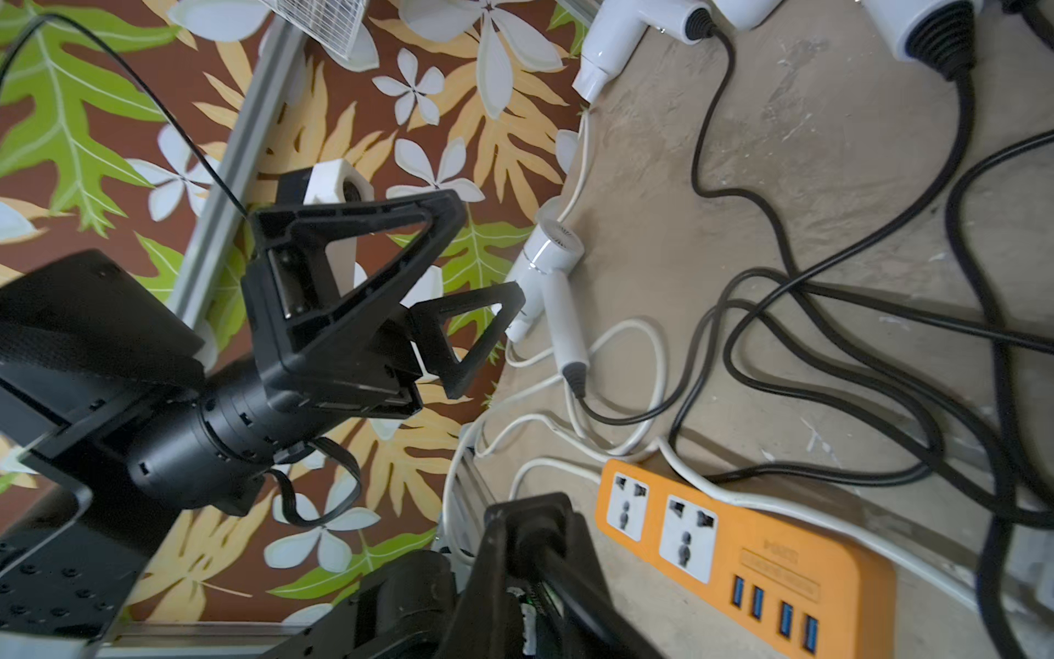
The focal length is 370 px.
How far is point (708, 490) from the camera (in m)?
0.204
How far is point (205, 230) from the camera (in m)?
0.431
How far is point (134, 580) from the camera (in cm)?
17.9
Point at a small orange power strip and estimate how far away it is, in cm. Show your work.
Position in the image: (807, 588)
Edges: (729, 616), (765, 514)
Apparent size = √((765 − 729)² + (616 − 514)²) = 108 px
True size ≈ 5.0 cm
Distance = focal length × true size / apparent size = 370 × 5.0 / 108 = 17.1 cm
